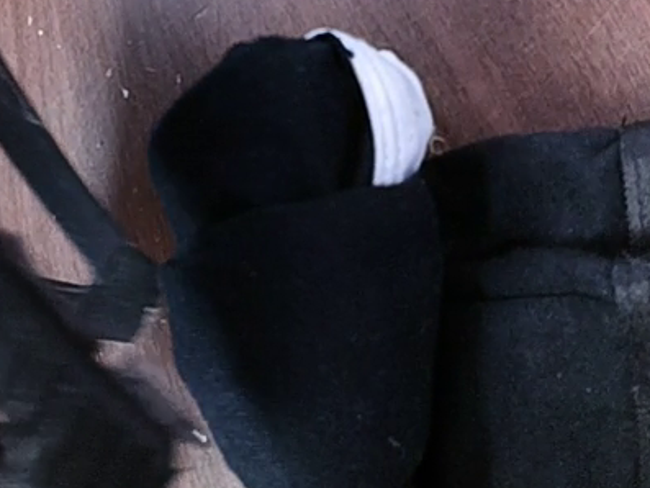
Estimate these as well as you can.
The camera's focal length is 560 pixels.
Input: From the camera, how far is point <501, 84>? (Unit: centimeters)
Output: 9.5 centimeters.
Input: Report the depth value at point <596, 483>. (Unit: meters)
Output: 0.082 meters.
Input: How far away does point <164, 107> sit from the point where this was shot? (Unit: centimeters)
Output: 13.1 centimeters.
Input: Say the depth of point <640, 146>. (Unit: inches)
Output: 3.1 inches.
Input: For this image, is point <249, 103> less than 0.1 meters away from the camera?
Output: Yes.
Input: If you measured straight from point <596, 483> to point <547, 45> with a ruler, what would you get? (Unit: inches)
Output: 3.1 inches.
